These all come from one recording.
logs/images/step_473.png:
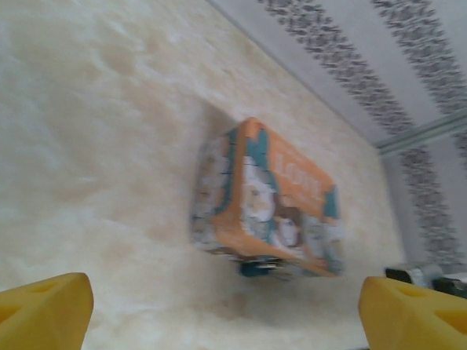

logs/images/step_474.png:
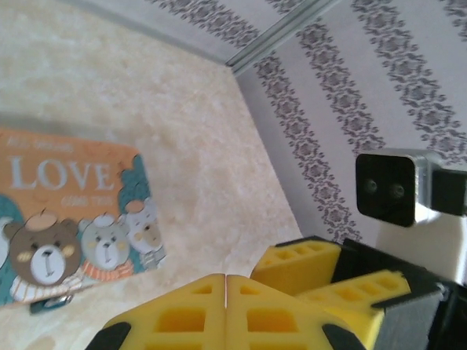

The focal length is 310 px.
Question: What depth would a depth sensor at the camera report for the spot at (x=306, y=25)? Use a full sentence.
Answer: The spot at (x=306, y=25) sits 30.0 inches from the camera.

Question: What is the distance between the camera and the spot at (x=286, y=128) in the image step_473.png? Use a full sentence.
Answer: The camera is separated from the spot at (x=286, y=128) in the image step_473.png by 20.6 inches.

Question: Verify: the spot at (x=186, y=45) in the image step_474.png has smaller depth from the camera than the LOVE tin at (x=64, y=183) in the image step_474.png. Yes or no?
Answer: No

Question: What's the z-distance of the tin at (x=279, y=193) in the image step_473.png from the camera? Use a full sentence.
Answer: The range from the camera to the tin at (x=279, y=193) in the image step_473.png is 12.1 inches.

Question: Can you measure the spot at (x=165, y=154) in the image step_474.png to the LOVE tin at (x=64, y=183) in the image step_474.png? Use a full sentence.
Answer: The distance from the spot at (x=165, y=154) in the image step_474.png to the LOVE tin at (x=64, y=183) in the image step_474.png is 9.2 inches.

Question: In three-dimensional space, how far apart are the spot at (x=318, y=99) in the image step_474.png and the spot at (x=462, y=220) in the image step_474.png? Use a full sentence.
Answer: From the spot at (x=318, y=99) in the image step_474.png to the spot at (x=462, y=220) in the image step_474.png it is 25.0 inches.

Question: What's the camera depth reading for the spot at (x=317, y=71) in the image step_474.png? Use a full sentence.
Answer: Measured from the camera, the spot at (x=317, y=71) in the image step_474.png is 29.8 inches away.

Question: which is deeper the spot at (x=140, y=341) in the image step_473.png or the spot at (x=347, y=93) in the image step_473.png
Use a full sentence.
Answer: Looking at the spot at (x=140, y=341) in the image step_473.png and the spot at (x=347, y=93) in the image step_473.png, the one further back is the spot at (x=347, y=93) in the image step_473.png.

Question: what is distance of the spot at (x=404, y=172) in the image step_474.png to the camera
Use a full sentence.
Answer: Judging by eye, the spot at (x=404, y=172) in the image step_474.png is 6.8 inches from the camera.

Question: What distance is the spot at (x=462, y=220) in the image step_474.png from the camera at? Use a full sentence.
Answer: Measured from the camera, the spot at (x=462, y=220) in the image step_474.png is 6.6 inches away.

